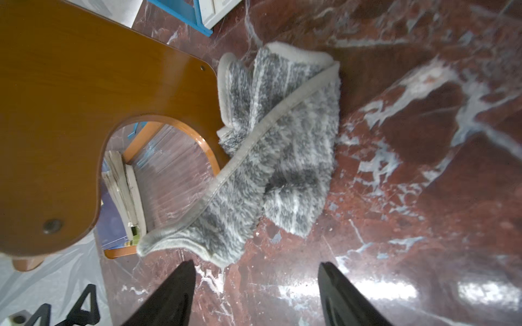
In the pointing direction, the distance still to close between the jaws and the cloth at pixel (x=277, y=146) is 5.4 centimeters.
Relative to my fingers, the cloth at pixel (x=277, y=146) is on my right.
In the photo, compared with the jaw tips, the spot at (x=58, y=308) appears lower.
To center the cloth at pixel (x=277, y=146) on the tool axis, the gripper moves 1.4 centimeters right and 4.2 centimeters up.
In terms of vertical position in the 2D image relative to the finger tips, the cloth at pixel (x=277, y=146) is further up.
